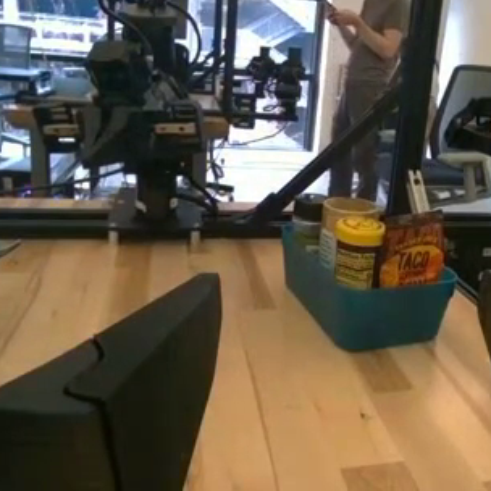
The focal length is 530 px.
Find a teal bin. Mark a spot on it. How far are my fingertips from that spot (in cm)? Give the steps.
Where the fingertips would meet: pixel (360, 296), depth: about 11.0 cm
Teal bin: pixel (378, 318), depth: about 47.5 cm
Forward = object depth - fingertip depth = 47.5 - 11.0 = 36.5 cm
Right of the fingertips: about 5.0 cm
Down from the fingertips: about 8.4 cm
Straight-line distance = sqrt(forward^2 + right^2 + down^2) = sqrt(36.5^2 + 5.0^2 + 8.4^2) = 37.8 cm
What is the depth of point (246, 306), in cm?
55.2
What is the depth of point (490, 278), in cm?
10.3
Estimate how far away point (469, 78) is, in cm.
286.5
